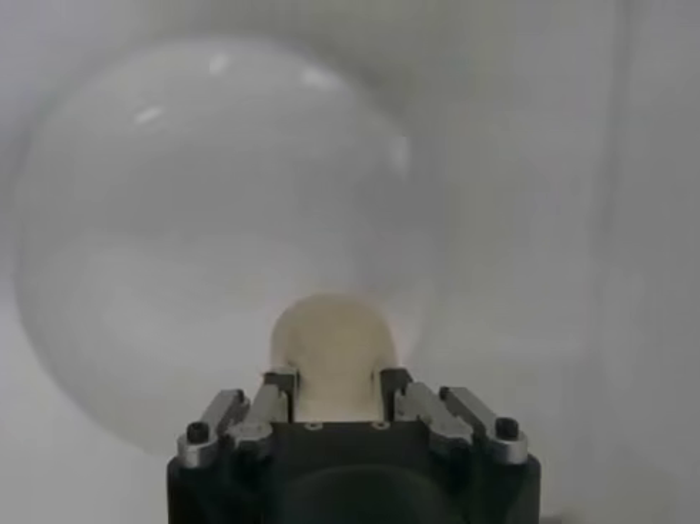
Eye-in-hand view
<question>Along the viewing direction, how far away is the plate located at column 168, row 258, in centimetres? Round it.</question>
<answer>Depth: 35 cm.</answer>
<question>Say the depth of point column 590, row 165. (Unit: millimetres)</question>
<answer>It's about 452 mm away.</answer>
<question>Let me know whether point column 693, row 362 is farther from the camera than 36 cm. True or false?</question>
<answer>true</answer>
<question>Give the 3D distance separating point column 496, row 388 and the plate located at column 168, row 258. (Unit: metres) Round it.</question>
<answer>Close to 0.31 m.</answer>
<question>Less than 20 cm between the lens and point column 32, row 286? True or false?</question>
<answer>false</answer>
